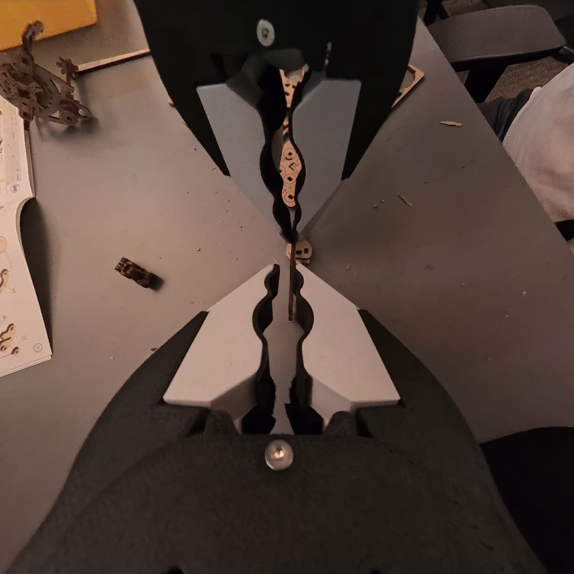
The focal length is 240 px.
Does the gap between the lens and the surface at (400, 48) exceed 50 mm? (yes/no)
Yes
In terms of distance to the camera, which is greater: the surface at (129, 470) or the surface at (351, 383)?
The surface at (351, 383)
the camera and the surface at (94, 340) less than 80 mm apart? (yes/no)
No
What distance separates the surface at (561, 261) from the camera?
174 mm
Let me know whether the surface at (495, 226) is farther from the camera than 80 mm. (yes/no)
Yes
